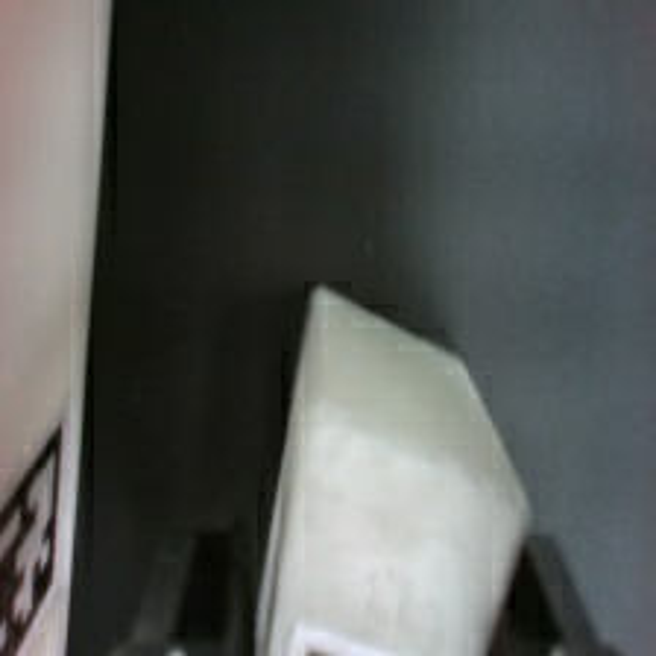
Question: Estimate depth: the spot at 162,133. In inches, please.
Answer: 3.2

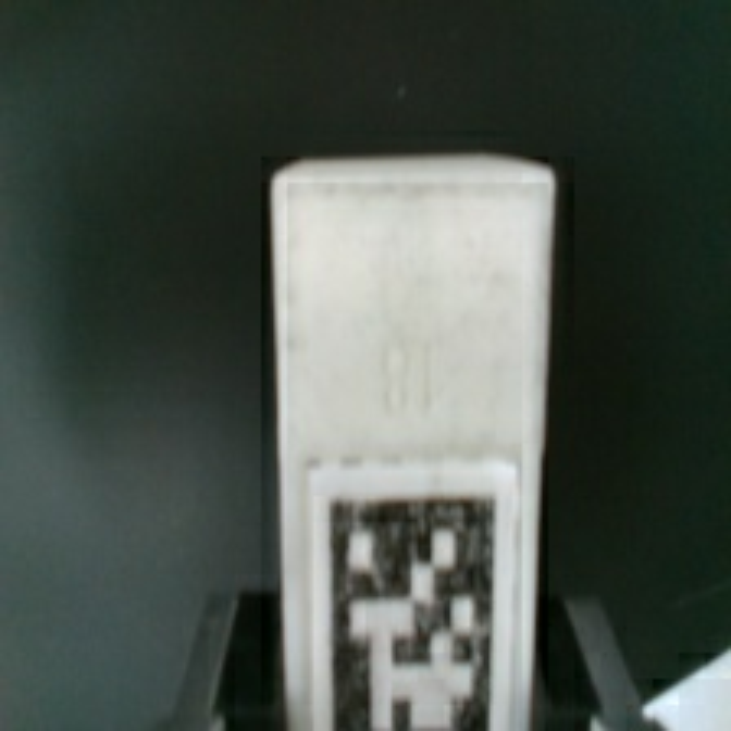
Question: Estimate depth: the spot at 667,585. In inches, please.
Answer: 4.0

